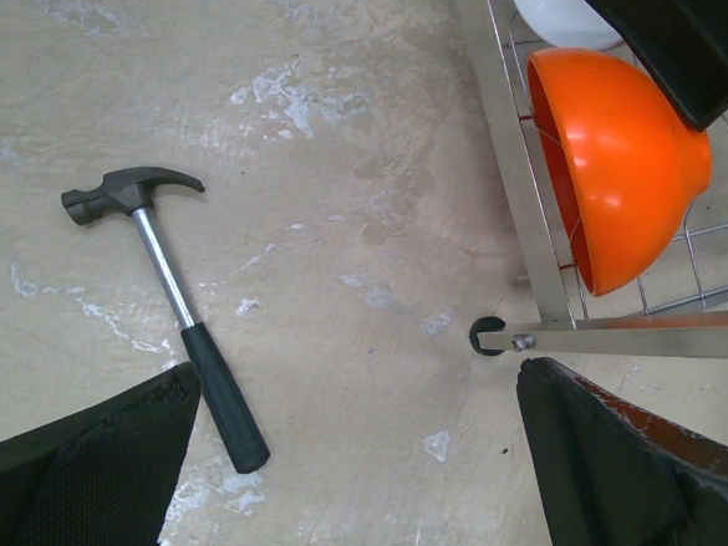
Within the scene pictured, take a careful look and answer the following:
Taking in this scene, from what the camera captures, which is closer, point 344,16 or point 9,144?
point 9,144

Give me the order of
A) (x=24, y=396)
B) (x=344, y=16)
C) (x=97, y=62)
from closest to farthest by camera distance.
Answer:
(x=24, y=396) → (x=97, y=62) → (x=344, y=16)

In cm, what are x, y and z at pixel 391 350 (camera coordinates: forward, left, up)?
(30.4, -1.6, -4.4)

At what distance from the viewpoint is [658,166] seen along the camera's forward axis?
0.673 ft

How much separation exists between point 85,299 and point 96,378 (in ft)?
0.133

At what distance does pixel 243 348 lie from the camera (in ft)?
0.952

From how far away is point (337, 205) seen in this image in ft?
1.005

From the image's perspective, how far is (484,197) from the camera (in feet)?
1.059

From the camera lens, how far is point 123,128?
29.0cm

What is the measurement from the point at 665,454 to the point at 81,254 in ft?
0.916

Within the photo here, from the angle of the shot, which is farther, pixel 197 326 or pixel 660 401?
pixel 660 401

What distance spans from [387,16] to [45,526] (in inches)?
12.34

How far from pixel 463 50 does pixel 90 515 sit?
31.5 centimetres

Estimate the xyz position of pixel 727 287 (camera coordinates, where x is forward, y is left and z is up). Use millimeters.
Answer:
(349, -249, -10)

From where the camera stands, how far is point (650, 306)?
338 millimetres

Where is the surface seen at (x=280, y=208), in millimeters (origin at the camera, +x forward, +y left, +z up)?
(301, 46, 36)

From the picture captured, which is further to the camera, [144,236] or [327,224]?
[327,224]

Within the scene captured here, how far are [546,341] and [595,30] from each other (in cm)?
15.4

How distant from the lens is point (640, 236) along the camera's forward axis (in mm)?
218

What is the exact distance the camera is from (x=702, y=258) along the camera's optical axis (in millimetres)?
348

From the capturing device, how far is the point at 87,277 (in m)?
0.279

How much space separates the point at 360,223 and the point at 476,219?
7.1cm

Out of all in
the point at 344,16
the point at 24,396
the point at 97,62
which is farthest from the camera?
the point at 344,16
